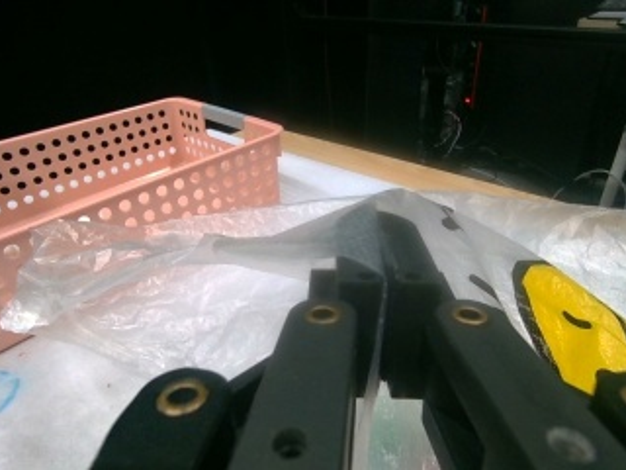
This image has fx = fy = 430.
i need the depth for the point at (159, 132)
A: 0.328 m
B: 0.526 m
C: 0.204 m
B
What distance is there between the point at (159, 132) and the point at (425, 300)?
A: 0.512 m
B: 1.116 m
A
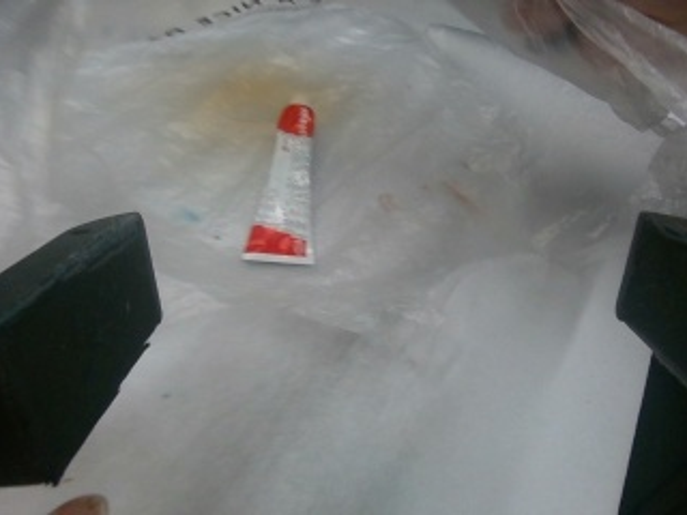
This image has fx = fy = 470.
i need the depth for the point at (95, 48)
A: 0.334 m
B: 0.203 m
A
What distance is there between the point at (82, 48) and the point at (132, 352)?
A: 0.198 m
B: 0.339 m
B
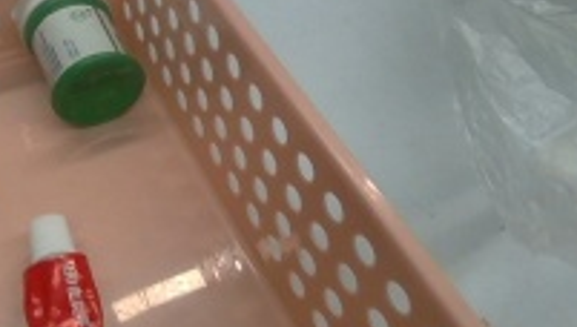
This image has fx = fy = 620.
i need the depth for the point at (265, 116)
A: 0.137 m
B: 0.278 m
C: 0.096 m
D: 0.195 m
D
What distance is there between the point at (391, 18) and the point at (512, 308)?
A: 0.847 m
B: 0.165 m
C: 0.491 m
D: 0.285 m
B
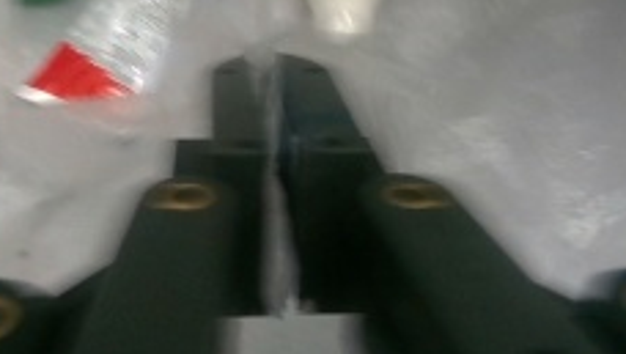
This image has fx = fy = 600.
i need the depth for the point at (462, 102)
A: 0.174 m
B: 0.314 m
A
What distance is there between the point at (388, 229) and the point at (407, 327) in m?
0.012 m
